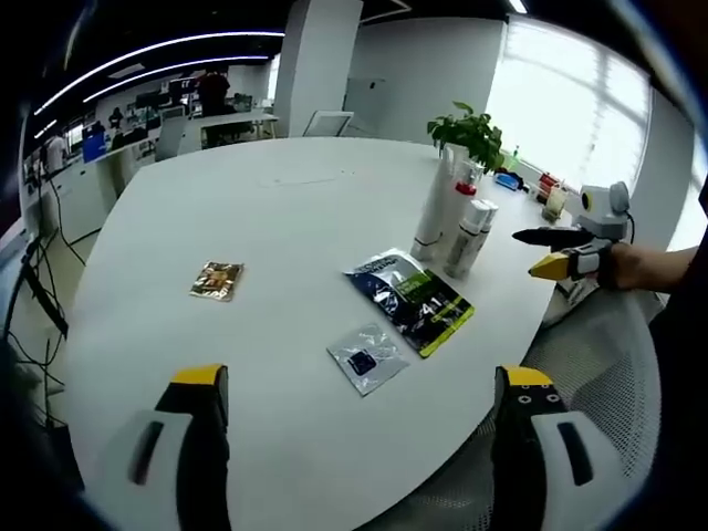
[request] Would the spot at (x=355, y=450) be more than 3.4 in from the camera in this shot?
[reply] Yep.
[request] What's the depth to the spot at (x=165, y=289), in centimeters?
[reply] 23.4 cm.
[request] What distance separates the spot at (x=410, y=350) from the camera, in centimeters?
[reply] 24.0 cm.
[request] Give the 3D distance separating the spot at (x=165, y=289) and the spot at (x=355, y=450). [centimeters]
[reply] 29.9 cm.
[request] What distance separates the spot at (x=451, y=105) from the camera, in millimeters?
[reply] 2046 mm.
